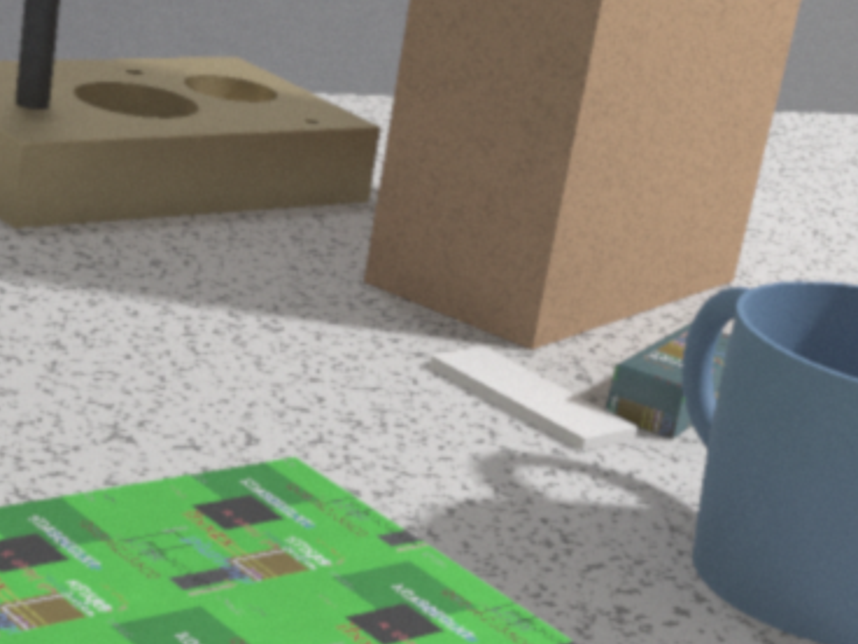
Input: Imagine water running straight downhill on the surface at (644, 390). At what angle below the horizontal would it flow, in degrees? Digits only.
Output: 89
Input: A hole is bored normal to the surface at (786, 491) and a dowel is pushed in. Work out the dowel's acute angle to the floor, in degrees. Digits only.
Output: 3
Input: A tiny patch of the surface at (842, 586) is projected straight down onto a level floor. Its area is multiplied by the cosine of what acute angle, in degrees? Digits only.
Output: 85
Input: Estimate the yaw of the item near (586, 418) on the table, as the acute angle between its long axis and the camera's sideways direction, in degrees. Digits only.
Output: 47
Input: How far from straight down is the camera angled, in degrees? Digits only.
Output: 71
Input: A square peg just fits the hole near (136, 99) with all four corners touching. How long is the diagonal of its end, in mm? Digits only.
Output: 51
